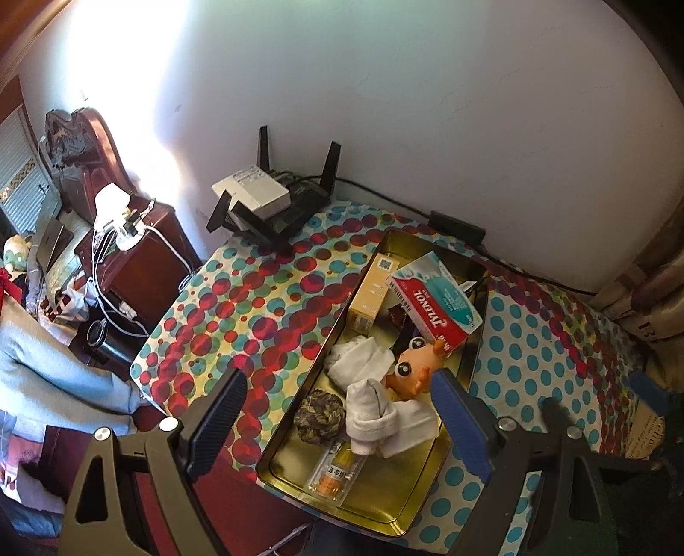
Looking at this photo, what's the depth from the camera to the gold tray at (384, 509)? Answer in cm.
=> It's 20.4 cm away.
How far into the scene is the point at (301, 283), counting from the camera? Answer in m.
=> 0.360 m or so.
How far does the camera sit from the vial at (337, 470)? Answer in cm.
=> About 21.3 cm from the camera.
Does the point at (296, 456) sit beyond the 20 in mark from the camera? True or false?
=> false
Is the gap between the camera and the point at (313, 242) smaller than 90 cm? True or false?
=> true
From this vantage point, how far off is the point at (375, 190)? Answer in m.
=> 0.428 m from the camera.
